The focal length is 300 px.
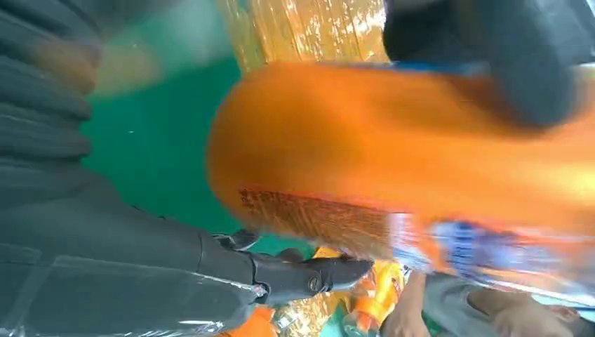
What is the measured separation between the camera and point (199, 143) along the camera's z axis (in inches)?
9.85

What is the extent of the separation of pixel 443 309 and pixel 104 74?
920mm

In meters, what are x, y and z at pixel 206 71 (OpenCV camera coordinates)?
(-0.074, -0.080, 0.245)

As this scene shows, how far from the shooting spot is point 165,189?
0.23 meters

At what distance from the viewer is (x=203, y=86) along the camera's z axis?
24.4 cm

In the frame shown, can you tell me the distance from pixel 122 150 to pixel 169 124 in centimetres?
3.9

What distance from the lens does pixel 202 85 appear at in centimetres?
24.4

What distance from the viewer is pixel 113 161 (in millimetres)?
200

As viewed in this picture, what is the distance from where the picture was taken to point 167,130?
0.23 meters

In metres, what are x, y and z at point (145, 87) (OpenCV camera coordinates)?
(-0.106, -0.058, 0.209)

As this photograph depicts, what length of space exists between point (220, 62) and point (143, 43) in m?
0.06

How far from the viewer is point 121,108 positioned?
199mm

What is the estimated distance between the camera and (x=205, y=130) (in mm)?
253

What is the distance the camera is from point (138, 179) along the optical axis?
0.704ft

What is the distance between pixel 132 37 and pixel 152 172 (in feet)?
0.30

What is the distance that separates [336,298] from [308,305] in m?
0.09

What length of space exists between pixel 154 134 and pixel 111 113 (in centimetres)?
3.1

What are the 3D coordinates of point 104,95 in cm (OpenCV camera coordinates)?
(-12.3, -4.7, 19.0)
